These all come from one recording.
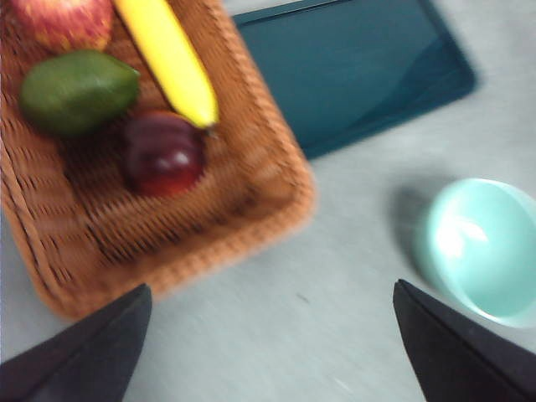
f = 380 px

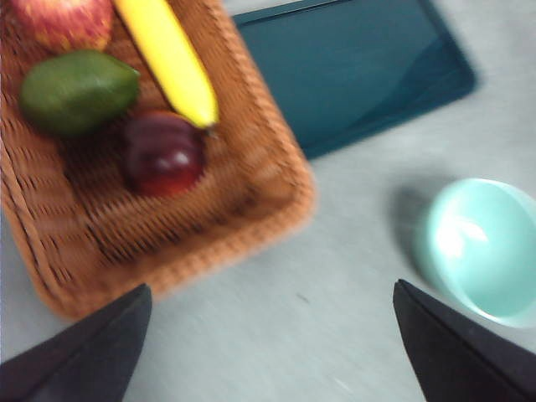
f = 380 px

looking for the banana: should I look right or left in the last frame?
left

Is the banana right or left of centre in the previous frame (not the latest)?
left

